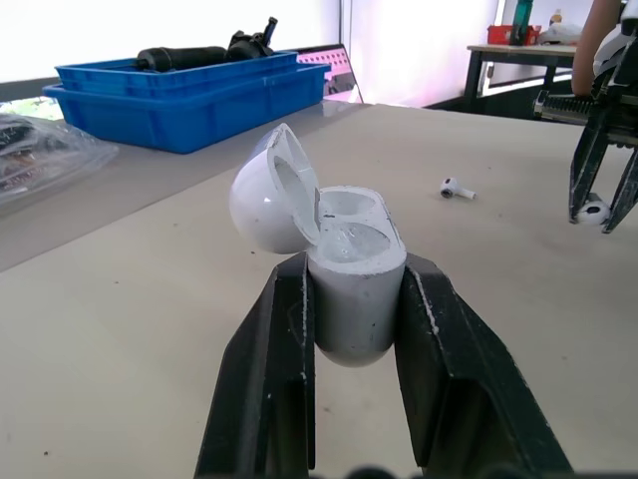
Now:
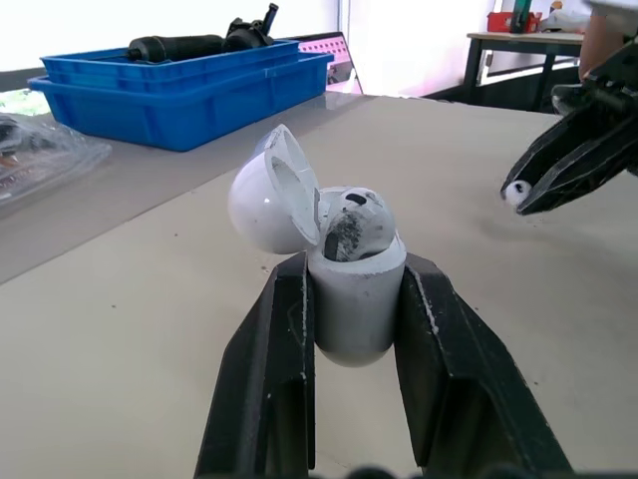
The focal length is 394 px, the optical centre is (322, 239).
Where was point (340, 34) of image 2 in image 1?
[341, 46]
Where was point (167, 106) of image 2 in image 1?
[171, 111]
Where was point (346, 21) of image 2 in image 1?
[348, 34]
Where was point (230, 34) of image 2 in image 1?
[232, 45]
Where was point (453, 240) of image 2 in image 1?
[425, 231]
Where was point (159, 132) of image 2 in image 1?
[164, 135]
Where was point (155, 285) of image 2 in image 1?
[154, 266]
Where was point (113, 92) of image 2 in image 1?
[121, 98]
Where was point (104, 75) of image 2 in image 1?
[113, 82]
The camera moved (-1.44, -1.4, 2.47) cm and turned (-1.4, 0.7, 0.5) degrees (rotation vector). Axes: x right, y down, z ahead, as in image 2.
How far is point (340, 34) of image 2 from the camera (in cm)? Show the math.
Same point in image 1: (341, 46)
Lens distortion: small
With the camera's turn undone = (341, 46) rotated by (1.4, -0.7, -0.5) degrees = (335, 34)
Shift in x = 335 - 340 = -5 px, too small to triangulate
Depth by eye ≈ 116.3 cm
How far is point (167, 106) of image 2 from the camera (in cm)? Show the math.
Same point in image 1: (171, 111)
Lens distortion: small
With the camera's turn undone = (171, 111) rotated by (1.4, -0.7, -0.5) degrees = (163, 101)
Shift in y = 101 - 106 = -5 px, too small to triangulate
Depth by eye ≈ 37.3 cm
